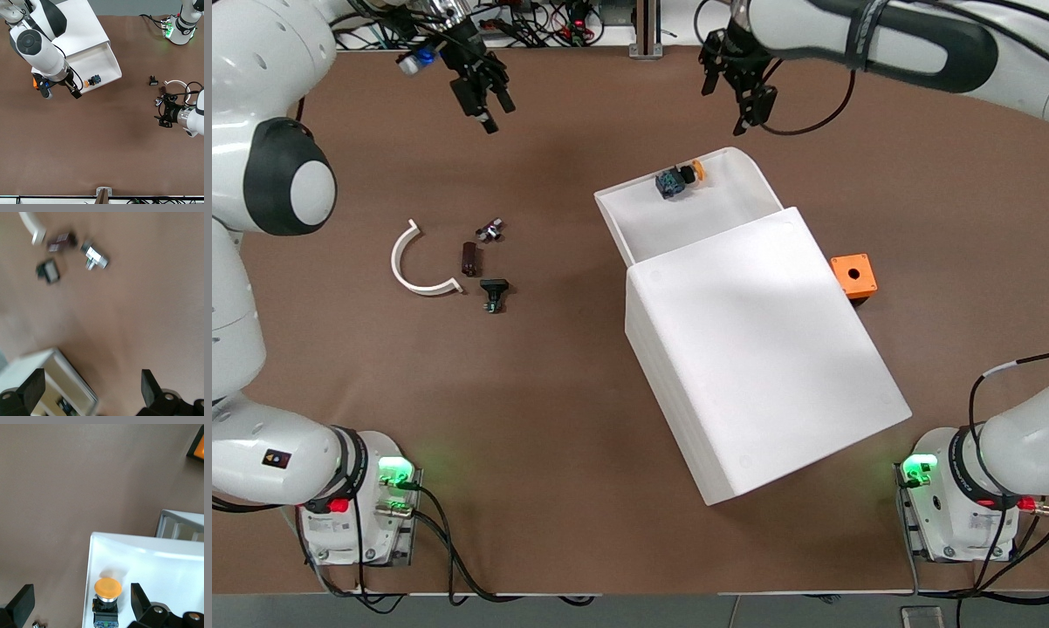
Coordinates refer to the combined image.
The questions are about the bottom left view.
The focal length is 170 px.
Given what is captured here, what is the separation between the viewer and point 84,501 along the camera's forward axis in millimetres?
427

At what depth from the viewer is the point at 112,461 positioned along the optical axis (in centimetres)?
40.0

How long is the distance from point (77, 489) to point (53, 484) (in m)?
0.06

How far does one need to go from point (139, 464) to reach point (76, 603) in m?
0.45

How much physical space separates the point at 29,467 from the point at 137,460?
10.41 inches

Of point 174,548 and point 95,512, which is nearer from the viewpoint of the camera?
point 174,548

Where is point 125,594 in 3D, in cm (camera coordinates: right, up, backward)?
(3.5, -10.6, -25.2)

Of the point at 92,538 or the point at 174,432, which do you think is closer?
the point at 92,538

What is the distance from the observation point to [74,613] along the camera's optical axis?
1.737 ft

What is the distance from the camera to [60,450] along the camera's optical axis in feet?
1.27

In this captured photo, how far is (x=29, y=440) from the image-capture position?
377 millimetres

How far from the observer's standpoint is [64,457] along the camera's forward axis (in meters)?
0.39

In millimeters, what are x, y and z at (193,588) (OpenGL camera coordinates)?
(139, -94, -254)

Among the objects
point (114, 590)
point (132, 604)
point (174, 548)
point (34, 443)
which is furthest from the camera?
point (34, 443)

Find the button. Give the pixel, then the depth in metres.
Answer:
(107, 600), 0.221 metres

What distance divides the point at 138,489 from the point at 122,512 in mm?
69

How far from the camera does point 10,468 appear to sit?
1.292 feet

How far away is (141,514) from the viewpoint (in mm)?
443
